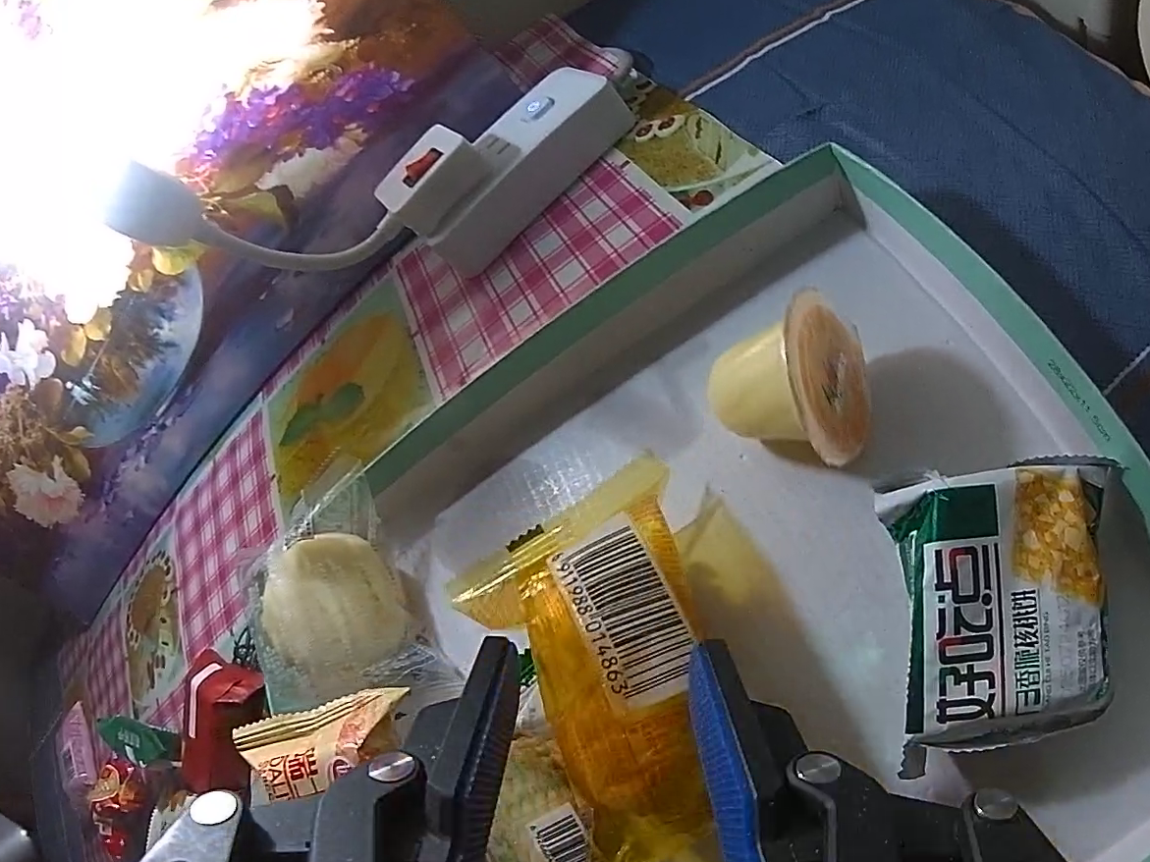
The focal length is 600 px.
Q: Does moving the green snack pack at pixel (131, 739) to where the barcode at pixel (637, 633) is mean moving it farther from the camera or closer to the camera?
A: closer
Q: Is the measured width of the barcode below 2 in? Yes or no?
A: yes
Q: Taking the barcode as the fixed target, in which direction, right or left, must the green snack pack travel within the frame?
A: right
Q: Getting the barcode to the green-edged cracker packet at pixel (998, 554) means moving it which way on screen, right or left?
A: right
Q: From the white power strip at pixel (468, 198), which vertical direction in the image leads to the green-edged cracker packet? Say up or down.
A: down
